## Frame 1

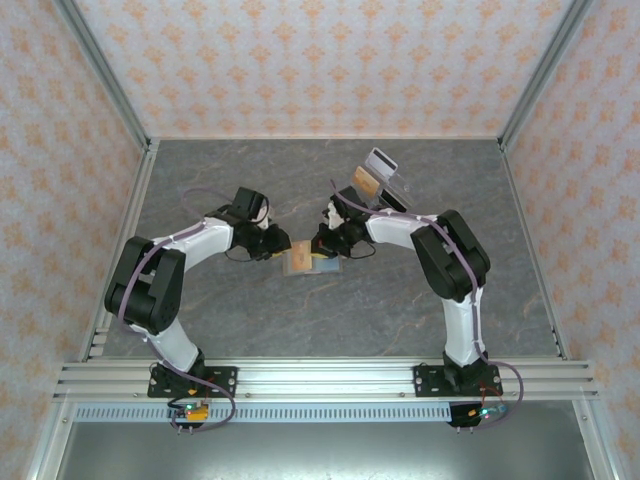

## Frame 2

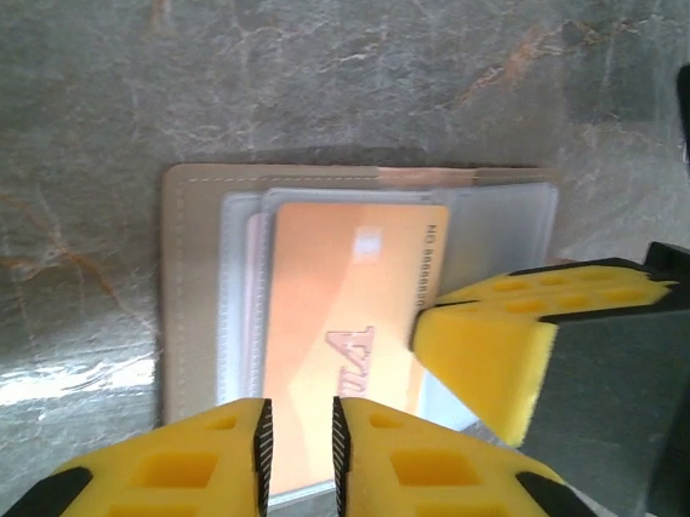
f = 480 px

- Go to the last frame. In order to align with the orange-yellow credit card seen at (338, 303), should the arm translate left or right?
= right
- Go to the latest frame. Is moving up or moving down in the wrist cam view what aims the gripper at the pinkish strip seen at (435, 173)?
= up
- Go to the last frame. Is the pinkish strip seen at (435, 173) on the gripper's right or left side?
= right
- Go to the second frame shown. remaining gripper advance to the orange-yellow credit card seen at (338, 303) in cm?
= 4.4
